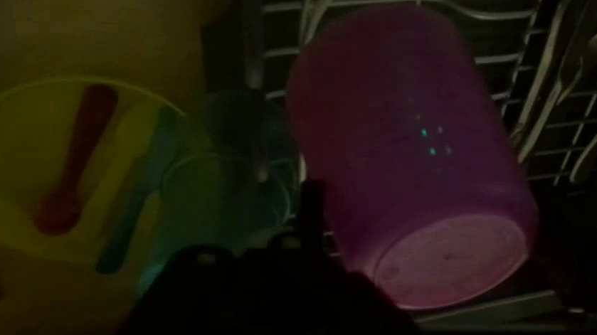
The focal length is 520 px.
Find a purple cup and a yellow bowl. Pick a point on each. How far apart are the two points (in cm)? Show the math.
Purple cup: at (397, 124), depth ~ 15.1 cm
Yellow bowl: at (11, 139), depth ~ 37.4 cm
Difference in the image plane ~ 24.6 cm
Depth difference = 37.4 - 15.1 = 22.3 cm
Total distance = sqrt(difference in the image plane**2 + depth difference**2) = sqrt(24.6**2 + 22.3**2) = 33.2 cm
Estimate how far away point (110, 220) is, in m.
0.43
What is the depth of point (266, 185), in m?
0.30
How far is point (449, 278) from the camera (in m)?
0.15
